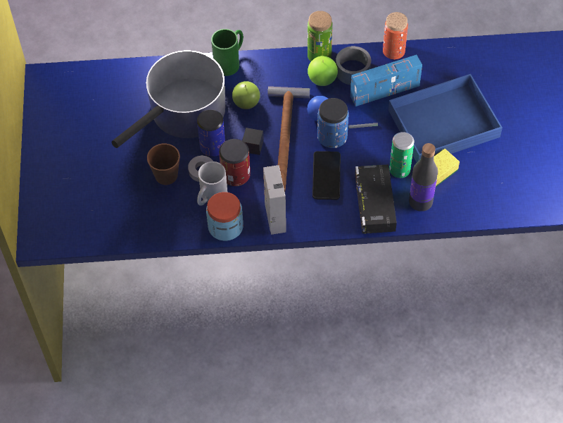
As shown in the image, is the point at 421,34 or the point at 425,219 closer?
the point at 425,219

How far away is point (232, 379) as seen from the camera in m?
3.641

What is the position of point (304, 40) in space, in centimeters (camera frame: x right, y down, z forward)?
(7.8, -58.5, 430.3)

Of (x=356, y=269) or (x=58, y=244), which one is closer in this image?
(x=58, y=244)

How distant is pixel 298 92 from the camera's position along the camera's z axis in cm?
329.5

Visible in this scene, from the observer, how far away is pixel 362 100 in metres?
3.285

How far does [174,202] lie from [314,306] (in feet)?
2.553

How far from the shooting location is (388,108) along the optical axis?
3283 mm

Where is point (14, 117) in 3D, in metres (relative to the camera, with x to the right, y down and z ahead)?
(-0.675, -0.238, 3.174)

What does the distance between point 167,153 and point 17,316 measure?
0.905m

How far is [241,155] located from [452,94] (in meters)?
0.617

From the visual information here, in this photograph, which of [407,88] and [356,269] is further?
[356,269]

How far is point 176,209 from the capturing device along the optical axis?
3137 mm

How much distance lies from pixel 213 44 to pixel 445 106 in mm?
629

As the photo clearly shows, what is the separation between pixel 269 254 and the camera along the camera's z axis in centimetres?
386.0

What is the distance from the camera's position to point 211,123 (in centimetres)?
312.6

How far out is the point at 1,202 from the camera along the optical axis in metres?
2.930
